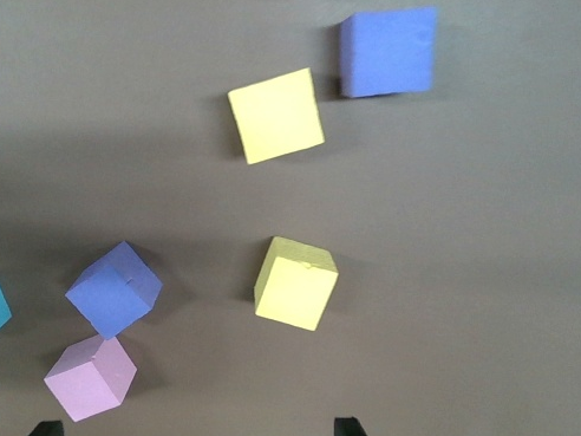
1. Relative to the pink block at pixel (90, 378), is steering to the left a move toward or away from it?
A) toward
B) away from
A
2. Scanning the photo from top to bottom, do you reach the pink block at pixel (90, 378) before the purple block at pixel (116, 290)?
A) no
B) yes
A
3. Sweeping the yellow cube at pixel (296, 278) away from the purple block at pixel (116, 290) means moving it which way in the image, right or left?
A) right
B) left
A
4. If the gripper and the pink block at pixel (90, 378) were listed in the camera's left-to-right order, would the pink block at pixel (90, 378) come last?
A) no
B) yes
A
5. Would pushing the yellow cube at pixel (296, 278) to the left, as seen from the camera, move it toward the purple block at pixel (116, 290)?
A) no
B) yes
B
